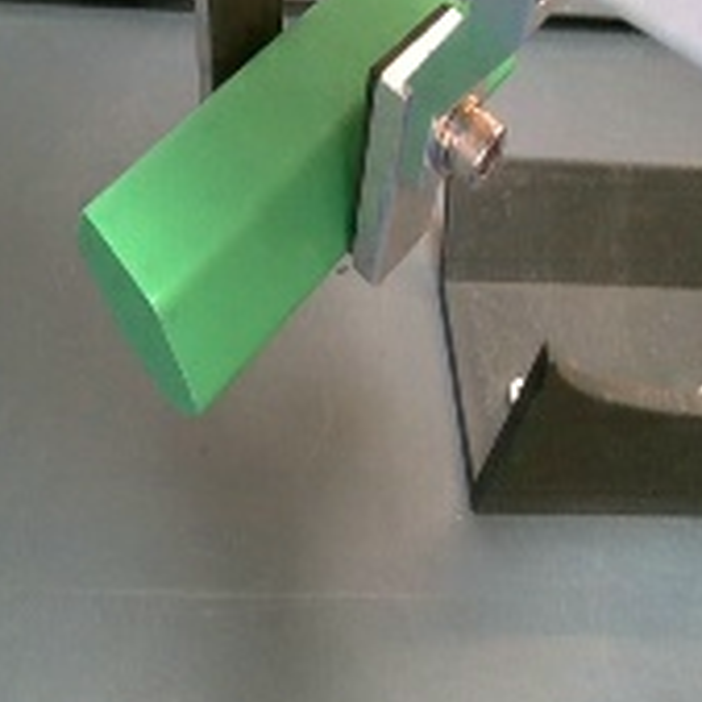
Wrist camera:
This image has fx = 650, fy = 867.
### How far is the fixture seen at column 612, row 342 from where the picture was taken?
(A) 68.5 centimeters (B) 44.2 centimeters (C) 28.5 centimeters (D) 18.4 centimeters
(C) 28.5 centimeters

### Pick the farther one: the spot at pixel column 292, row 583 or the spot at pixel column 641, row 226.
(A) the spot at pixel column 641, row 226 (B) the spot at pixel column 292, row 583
(A) the spot at pixel column 641, row 226

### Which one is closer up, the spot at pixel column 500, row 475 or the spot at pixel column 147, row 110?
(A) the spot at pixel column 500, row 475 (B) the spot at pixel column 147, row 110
(A) the spot at pixel column 500, row 475

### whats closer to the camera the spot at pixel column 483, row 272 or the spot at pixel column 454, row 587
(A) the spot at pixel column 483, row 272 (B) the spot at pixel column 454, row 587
(B) the spot at pixel column 454, row 587

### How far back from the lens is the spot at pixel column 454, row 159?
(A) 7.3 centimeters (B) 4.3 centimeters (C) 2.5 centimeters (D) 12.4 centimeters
(D) 12.4 centimeters

